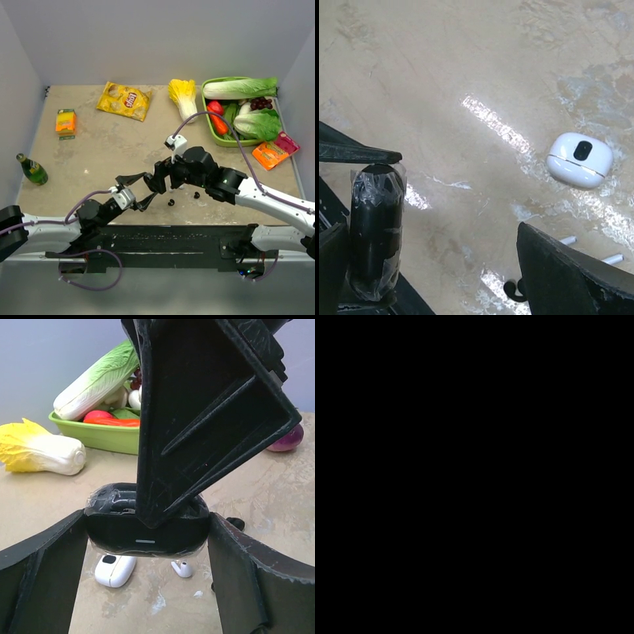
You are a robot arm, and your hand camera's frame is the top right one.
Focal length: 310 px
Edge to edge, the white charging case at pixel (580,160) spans 5cm.
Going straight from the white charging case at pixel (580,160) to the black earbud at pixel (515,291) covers 14cm.
